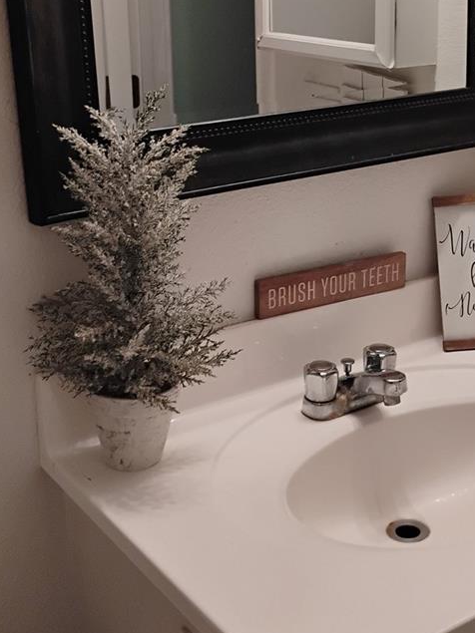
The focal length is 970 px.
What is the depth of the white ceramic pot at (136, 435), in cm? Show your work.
Edge pixels: (92, 413), (172, 413)
Real size ≈ 10.0 cm
Size in the image = 172 - 92 = 80 px
Depth = focal length · real size / size in the image = 970 · 10.0 / 80 = 121.2 cm
